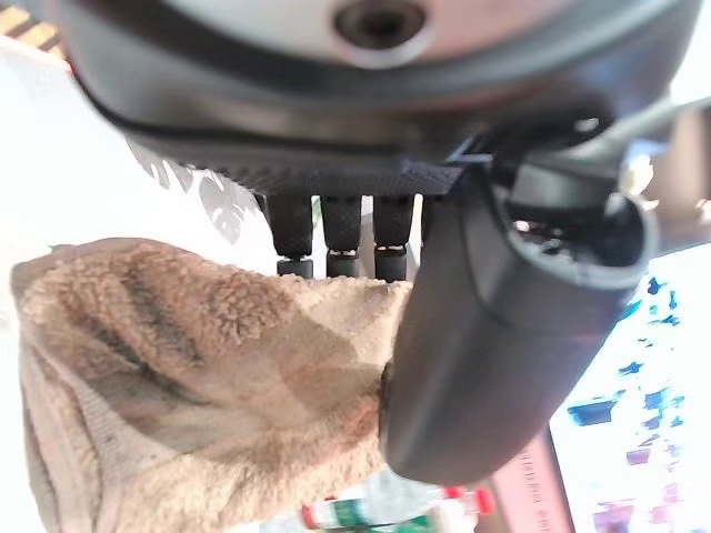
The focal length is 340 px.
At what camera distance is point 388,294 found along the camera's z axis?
0.442 ft

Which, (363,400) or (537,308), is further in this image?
(363,400)

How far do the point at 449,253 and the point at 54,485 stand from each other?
14.8 centimetres

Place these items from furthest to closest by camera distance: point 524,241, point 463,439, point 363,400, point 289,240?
point 289,240 → point 363,400 → point 463,439 → point 524,241

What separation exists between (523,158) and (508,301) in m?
0.022

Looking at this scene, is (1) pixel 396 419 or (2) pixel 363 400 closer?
(1) pixel 396 419

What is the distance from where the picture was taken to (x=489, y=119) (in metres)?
0.048

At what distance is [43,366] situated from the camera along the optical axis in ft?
0.361

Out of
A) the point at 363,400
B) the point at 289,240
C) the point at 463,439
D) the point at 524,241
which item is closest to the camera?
the point at 524,241

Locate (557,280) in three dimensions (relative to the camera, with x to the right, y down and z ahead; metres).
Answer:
(0.027, 0.000, 0.048)

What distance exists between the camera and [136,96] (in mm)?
46

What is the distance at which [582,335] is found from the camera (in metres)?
0.054

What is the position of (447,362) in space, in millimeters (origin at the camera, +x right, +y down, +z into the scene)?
(14, 15, 63)

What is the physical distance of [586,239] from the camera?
0.177 feet

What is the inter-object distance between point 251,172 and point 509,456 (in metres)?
0.085

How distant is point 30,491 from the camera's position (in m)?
0.112

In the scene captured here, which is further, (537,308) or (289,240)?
(289,240)

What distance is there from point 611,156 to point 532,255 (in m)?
0.022

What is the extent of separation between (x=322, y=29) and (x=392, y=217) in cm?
10.0

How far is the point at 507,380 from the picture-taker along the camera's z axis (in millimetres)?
60

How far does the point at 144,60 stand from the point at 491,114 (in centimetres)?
4.6

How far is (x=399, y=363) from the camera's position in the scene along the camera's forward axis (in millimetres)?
77

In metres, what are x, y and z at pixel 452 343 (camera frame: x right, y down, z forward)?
(0.015, 0.011, 0.060)
